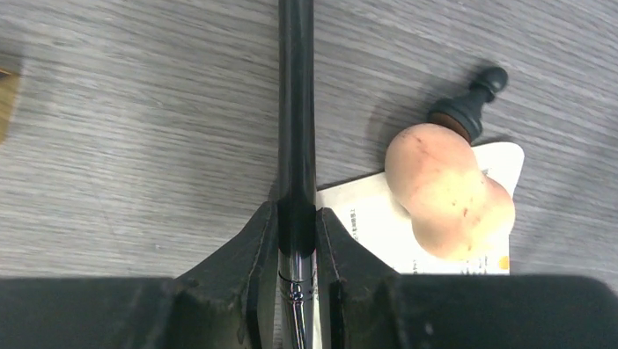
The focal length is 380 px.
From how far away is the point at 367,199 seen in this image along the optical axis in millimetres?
160

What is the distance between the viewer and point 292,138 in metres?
0.127

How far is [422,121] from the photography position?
15.5 cm

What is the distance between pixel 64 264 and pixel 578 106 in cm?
22.7

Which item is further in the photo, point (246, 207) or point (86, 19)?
point (246, 207)

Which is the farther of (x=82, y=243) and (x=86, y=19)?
(x=82, y=243)

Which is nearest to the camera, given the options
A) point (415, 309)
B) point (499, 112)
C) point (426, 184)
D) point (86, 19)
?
point (415, 309)

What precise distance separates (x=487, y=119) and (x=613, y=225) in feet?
0.400

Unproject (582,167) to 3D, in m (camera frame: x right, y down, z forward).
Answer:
(0.137, -0.004, 0.191)

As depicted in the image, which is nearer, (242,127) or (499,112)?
(242,127)

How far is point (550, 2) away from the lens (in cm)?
14.8

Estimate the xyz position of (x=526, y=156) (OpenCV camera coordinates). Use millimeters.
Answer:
(102, -8, 178)

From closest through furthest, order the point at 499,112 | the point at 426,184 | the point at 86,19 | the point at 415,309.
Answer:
the point at 415,309
the point at 86,19
the point at 426,184
the point at 499,112

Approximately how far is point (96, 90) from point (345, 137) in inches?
3.46

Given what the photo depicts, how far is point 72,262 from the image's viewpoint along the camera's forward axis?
0.140m

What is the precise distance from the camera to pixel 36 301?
0.032 m

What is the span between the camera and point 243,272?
83mm

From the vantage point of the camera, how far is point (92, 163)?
5.03 inches

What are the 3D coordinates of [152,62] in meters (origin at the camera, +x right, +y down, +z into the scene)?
(-0.050, -0.036, 0.120)

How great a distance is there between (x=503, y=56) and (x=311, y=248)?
0.108 metres

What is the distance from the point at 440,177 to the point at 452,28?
5.7 centimetres

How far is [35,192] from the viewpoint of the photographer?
12.7 cm

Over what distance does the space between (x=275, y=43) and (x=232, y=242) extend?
6.8 centimetres
